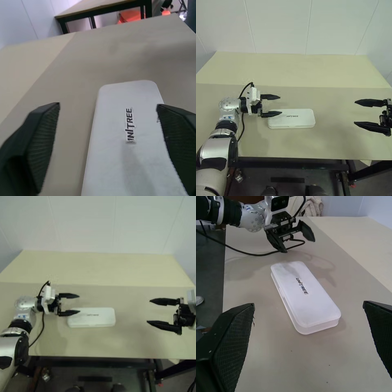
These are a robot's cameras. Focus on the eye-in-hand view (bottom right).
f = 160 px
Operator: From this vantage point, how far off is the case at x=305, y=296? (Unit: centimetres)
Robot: 33.3 cm
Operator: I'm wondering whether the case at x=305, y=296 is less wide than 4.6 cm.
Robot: no
